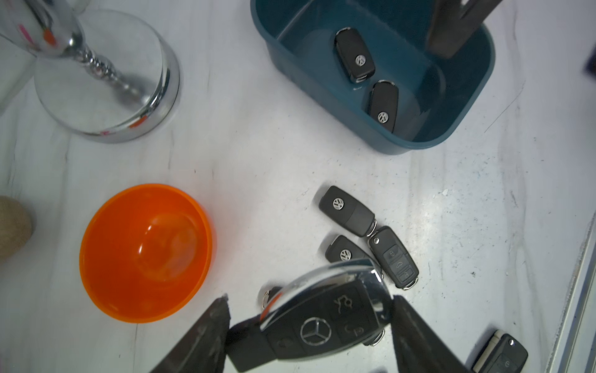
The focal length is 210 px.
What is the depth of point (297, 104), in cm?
26.4
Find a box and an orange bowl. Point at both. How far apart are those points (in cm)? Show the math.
Box: pixel (403, 142), depth: about 19.9 cm
Orange bowl: pixel (145, 252), depth: about 21.5 cm
Gap in the image plane: about 27.8 cm
Depth gap = 21.5 - 19.9 = 1.6 cm
Distance = sqrt(gap in the image plane^2 + depth gap^2) = sqrt(27.8^2 + 1.6^2) = 27.8 cm
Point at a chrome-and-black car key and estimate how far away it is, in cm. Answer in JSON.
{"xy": [325, 322], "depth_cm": 8.2}
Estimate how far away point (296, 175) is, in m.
0.253
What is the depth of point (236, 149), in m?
0.253
